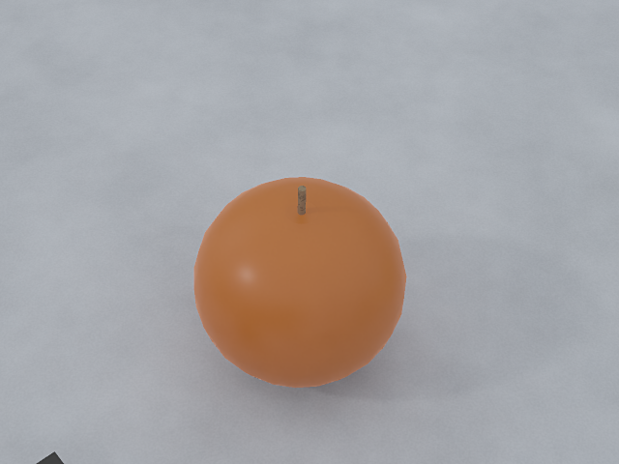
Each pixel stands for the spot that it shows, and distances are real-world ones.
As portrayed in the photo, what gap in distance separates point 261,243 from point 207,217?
100 mm

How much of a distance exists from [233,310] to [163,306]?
2.70 inches

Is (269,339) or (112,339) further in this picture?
(112,339)

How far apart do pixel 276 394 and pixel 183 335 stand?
42 mm

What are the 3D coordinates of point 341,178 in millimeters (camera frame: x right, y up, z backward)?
(14, 23, -380)

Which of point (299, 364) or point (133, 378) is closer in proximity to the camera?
point (299, 364)

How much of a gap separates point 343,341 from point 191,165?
14.5 centimetres

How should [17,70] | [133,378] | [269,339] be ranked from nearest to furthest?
[269,339], [133,378], [17,70]

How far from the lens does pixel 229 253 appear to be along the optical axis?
0.270m

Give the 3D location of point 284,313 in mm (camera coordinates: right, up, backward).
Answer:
(-7, -24, -262)

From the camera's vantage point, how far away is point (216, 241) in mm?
277

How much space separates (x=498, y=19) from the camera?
46.9cm

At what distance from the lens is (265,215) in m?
0.273

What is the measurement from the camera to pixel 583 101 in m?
0.421

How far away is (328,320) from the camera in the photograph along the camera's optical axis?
263mm

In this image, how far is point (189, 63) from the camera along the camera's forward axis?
0.436m

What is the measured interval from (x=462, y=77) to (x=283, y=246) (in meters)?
0.204

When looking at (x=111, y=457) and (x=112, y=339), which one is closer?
(x=111, y=457)

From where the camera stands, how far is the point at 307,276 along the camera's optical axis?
0.262 meters

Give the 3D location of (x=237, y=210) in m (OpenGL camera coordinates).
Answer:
(-0.023, 0.007, -0.280)

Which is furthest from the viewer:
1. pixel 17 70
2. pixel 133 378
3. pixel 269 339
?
pixel 17 70

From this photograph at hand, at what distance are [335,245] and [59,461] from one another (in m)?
0.103

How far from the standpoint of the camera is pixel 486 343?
32.0 cm
